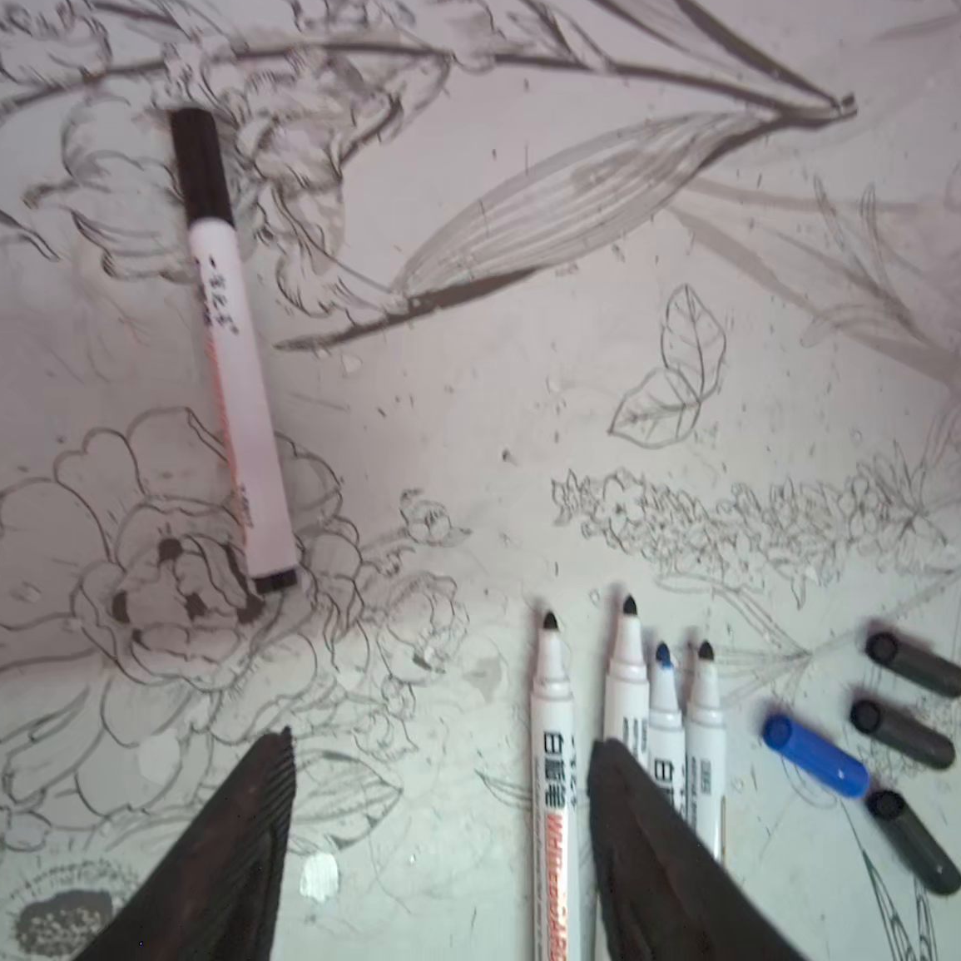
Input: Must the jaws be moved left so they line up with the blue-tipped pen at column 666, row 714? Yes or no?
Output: No.
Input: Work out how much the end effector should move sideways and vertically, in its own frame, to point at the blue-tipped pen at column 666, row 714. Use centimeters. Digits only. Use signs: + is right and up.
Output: (7.6, -6.7)
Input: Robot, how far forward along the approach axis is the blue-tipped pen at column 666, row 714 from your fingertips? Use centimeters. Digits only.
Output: 6.5
